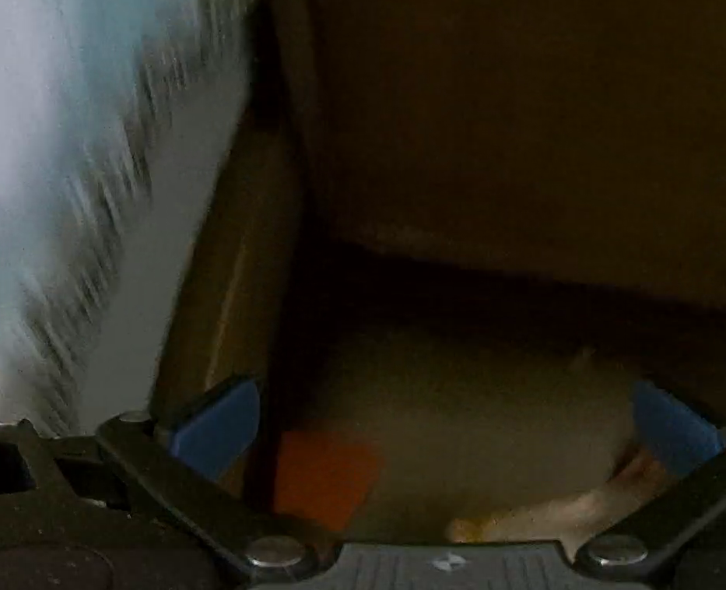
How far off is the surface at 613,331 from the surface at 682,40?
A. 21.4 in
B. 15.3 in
B.
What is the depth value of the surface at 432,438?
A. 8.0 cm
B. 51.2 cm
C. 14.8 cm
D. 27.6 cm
B.
